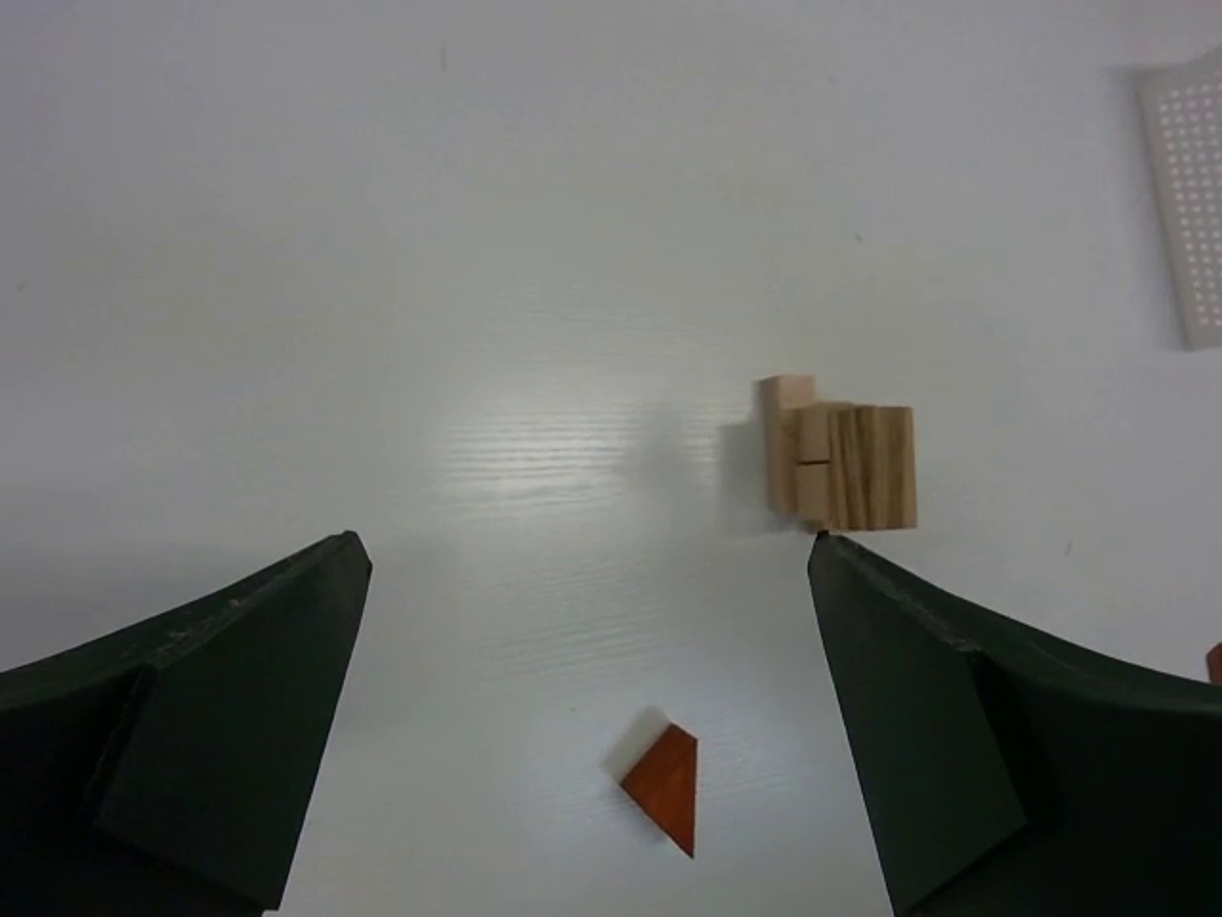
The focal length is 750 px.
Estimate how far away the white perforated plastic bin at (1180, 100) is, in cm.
51.3
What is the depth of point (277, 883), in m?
0.113
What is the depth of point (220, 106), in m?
0.326
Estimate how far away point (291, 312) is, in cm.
33.3
